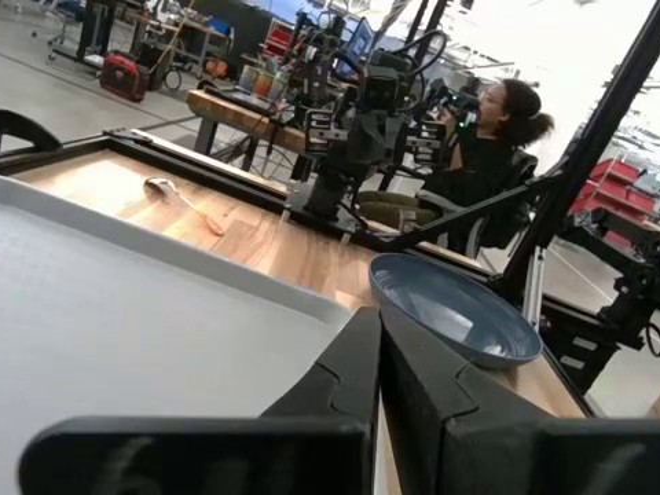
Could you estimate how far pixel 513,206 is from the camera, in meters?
0.764 m
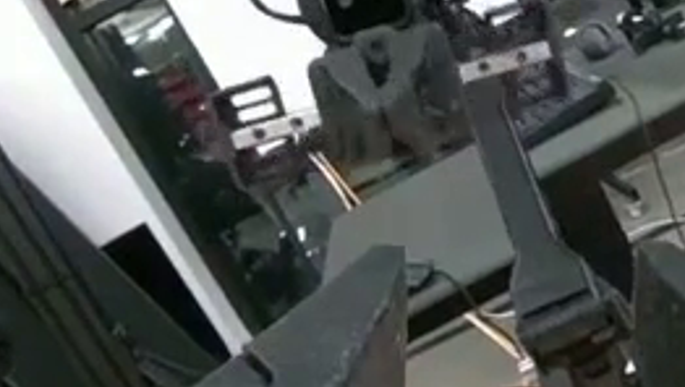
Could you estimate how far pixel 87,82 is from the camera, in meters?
3.669 m
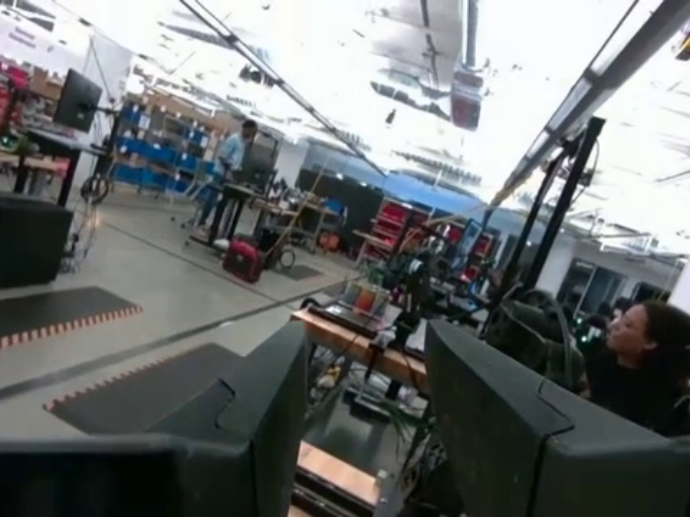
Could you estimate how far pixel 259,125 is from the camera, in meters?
6.060 m
